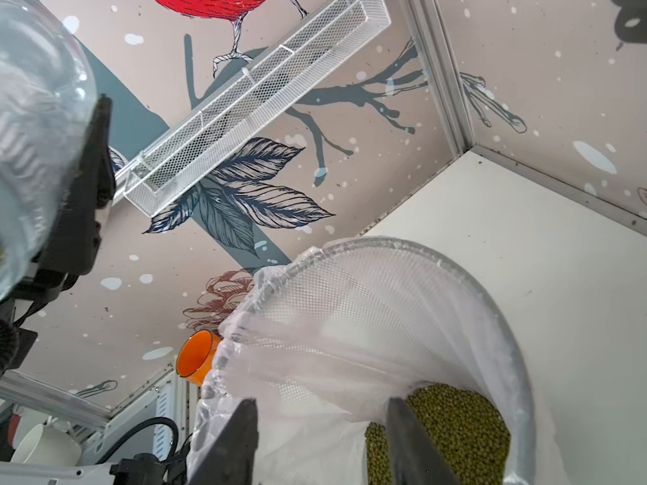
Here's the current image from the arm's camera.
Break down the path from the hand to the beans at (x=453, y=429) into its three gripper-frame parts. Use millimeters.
right 154 millimeters / down 270 millimeters / forward 176 millimeters
